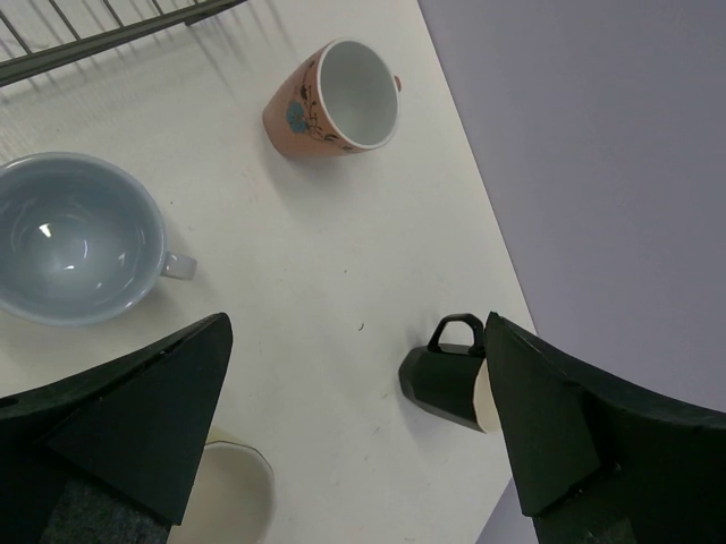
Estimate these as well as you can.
From the camera's point of view, which way should the gripper move to get away from the light blue mug, left or right? Format: JSON
Answer: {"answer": "right"}
After turning the picture upside down, would the light blue mug end up nearer the top edge than the brown cup? Format: JSON
Answer: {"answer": "yes"}
Suppose the image is mirrored top-to-bottom; is the brown cup then positioned lower in it than the light blue mug? Format: JSON
Answer: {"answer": "yes"}
Looking from the camera, on which side of the light blue mug would you fail to find the brown cup, left or right? Format: JSON
Answer: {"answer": "left"}
